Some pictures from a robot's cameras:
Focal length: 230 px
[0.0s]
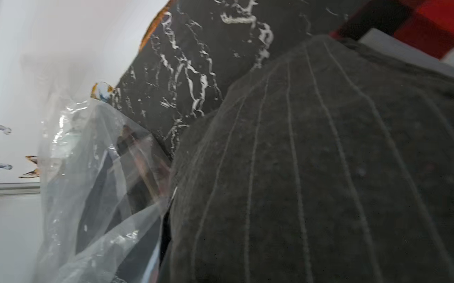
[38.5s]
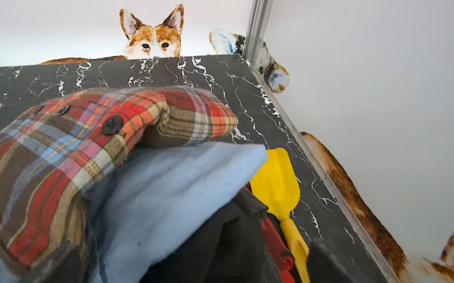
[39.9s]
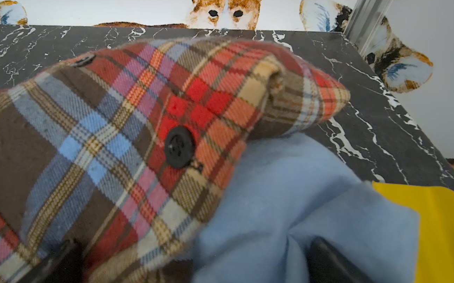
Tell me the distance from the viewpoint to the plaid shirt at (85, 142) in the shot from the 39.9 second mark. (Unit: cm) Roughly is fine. 9
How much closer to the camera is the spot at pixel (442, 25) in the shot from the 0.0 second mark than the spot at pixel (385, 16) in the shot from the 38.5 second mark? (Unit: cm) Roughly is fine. 13
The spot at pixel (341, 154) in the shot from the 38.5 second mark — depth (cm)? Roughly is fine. 42
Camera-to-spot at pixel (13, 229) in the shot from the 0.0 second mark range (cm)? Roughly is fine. 71
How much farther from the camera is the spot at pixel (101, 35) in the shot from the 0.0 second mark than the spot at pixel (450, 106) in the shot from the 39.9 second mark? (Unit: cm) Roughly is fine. 10
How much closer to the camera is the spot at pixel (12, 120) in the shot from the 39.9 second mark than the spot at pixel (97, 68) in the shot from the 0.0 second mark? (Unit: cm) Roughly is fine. 41
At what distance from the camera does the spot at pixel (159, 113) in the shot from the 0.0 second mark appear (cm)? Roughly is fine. 41
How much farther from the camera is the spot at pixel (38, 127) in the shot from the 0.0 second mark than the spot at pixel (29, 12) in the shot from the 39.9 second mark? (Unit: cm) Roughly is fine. 18
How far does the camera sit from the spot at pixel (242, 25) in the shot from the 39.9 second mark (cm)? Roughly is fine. 45
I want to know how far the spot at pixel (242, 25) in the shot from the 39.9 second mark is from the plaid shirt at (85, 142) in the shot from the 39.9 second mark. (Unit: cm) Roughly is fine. 42
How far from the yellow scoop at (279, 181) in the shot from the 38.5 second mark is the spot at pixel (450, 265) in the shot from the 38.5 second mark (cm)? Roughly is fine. 19
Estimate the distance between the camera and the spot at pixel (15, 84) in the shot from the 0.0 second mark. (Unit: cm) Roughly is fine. 44
